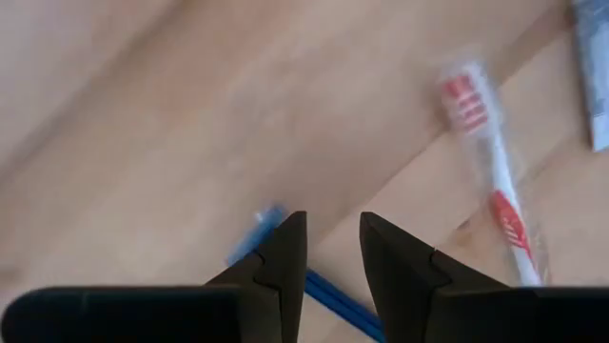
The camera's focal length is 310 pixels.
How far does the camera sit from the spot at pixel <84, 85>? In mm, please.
I'd estimate 152 mm.
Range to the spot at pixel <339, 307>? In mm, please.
About 173 mm from the camera.
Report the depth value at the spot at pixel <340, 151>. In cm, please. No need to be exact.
I'd estimate 17 cm.
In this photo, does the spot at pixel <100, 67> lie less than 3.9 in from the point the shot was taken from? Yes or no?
No
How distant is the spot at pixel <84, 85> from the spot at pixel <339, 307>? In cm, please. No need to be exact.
Around 18 cm.
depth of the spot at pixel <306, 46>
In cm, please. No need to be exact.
The depth is 16 cm.
